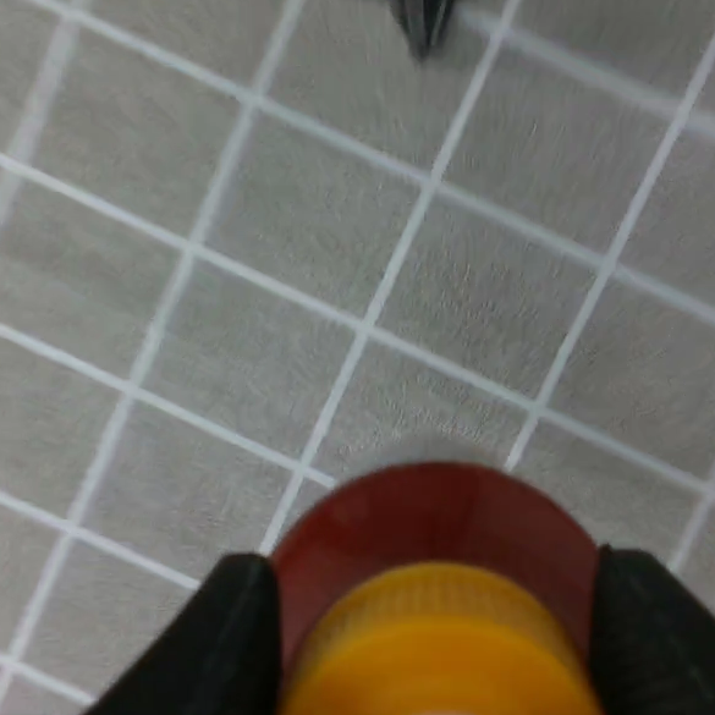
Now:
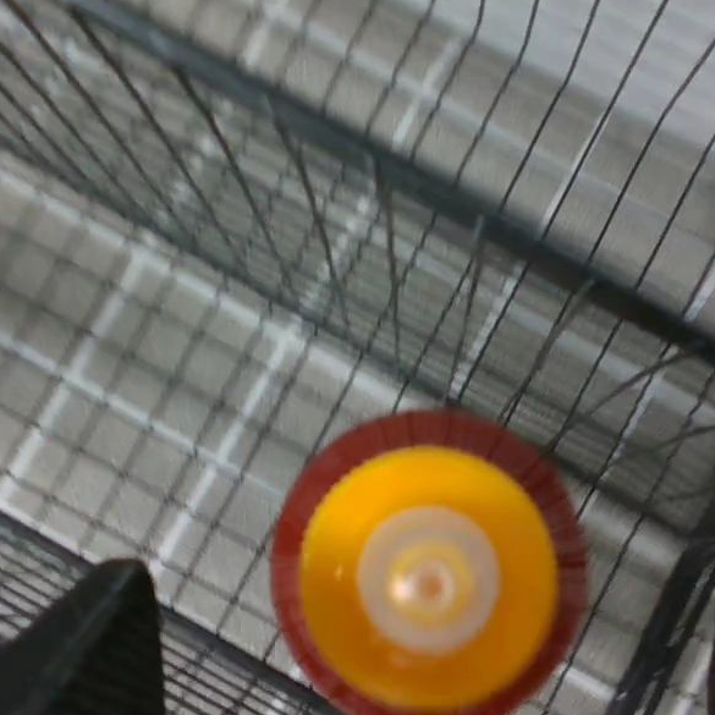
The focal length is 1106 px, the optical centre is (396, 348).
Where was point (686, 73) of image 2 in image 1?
out of view
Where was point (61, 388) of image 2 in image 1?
out of view
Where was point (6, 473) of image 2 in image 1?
out of view
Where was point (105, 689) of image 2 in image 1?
on the gripper
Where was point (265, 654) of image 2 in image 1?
out of view
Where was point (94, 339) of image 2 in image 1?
out of view
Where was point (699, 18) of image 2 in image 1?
out of view
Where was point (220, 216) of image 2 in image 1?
out of view
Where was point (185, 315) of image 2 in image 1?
out of view
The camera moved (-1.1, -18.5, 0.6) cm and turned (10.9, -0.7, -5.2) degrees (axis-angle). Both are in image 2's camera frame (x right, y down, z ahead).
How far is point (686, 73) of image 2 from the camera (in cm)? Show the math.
Same point in image 1: out of view, so can't triangulate
Depth by eye ~ 26.9 cm
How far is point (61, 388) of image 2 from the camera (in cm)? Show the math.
Same point in image 1: out of view, so can't triangulate
Depth by eye ~ 30.3 cm
